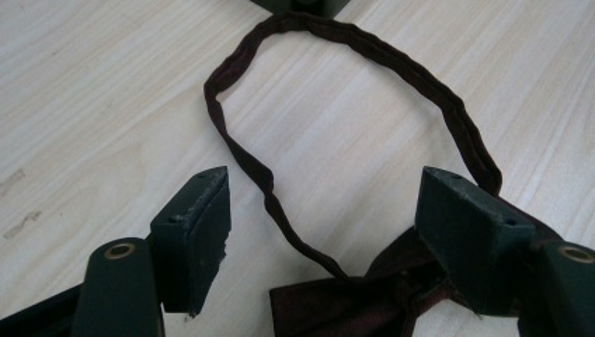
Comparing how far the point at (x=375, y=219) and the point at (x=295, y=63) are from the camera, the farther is the point at (x=295, y=63).
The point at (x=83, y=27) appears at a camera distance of 19.3 centimetres.
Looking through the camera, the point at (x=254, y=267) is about 13.7 centimetres away.
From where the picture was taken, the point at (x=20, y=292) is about 13.6 centimetres away.
